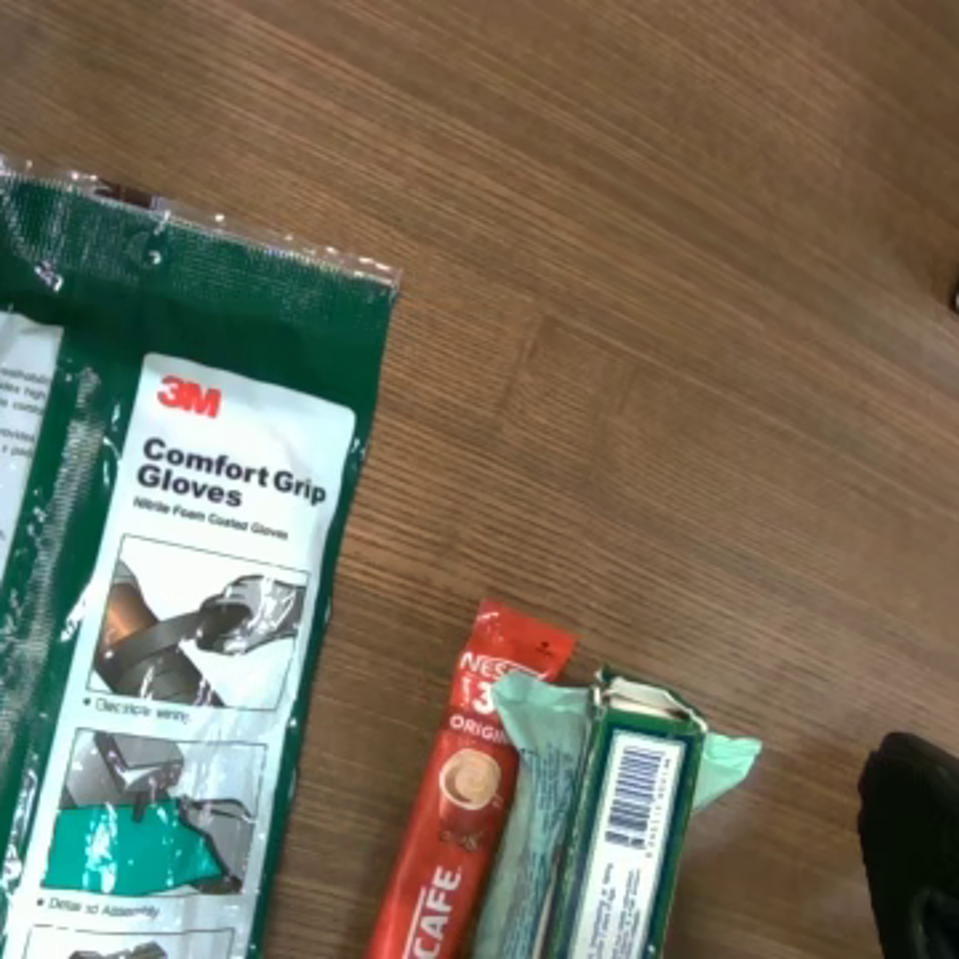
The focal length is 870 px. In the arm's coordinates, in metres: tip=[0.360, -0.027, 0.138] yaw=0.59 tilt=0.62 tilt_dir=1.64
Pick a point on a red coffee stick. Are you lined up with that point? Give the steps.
Red coffee stick: at (515, 643)
Spot straight below the gripper: (239, 649)
Error right in the picture ≈ 0.081 m
Error up in the picture ≈ -0.001 m
Picture right, in the arm's axes = (cos(yaw), sin(yaw)) = (cos(0.59), sin(0.59)) = (0.831, 0.556)
Picture up, in the arm's axes = (-sin(yaw), cos(yaw)) = (-0.556, 0.831)
Move = error right × picture right + error up × picture up = 0.081 × (0.831, 0.556) + (-0.001) × (-0.556, 0.831) = (0.068, 0.044) m
Goal = tip + move = (0.360, -0.027) + (0.068, 0.044) = (0.428, 0.017) m
Distance to move = √(0.068² + 0.044²) = 0.081 m
Lined up (within 0.02 m)? 0.081 ≥ 0.02, so no
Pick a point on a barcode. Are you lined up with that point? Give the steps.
Barcode: at (640, 760)
Spot straight below the gripper: (239, 649)
Error right in the picture ≈ 0.085 m
Error up in the picture ≈ -0.022 m
Picture right, in the arm's axes = (cos(yaw), sin(yaw)) = (cos(0.59), sin(0.59)) = (0.831, 0.556)
Picture up, in the arm's axes = (-sin(yaw), cos(yaw)) = (-0.556, 0.831)
Move = error right × picture right + error up × picture up = 0.085 × (0.831, 0.556) + (-0.022) × (-0.556, 0.831) = (0.083, 0.029) m
Goal = tip + move = (0.360, -0.027) + (0.083, 0.029) = (0.443, 0.002) m
Distance to move = √(0.083² + 0.029²) = 0.088 m
Lined up (within 0.02 m)? 0.088 ≥ 0.02, so no
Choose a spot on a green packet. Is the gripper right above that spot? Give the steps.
Green packet: at (78, 430)
Spot straight below the gripper: (239, 649)
Error right in the picture ≈ -0.041 m
Error up in the picture ≈ 0.054 m
Picture right, in the arm's axes = (cos(yaw), sin(yaw)) = (cos(0.59), sin(0.59)) = (0.831, 0.556)
Picture up, in the arm's axes = (-sin(yaw), cos(yaw)) = (-0.556, 0.831)
Move = error right × picture right + error up × picture up = -0.041 × (0.831, 0.556) + 0.054 × (-0.556, 0.831) = (-0.064, 0.022) m
Goal = tip + move = (0.360, -0.027) + (-0.064, 0.022) = (0.296, -0.005) m
Distance to move = √((-0.064)² + 0.022²) = 0.068 m
Lined up (within 0.02 m)? 0.068 ≥ 0.02, so no
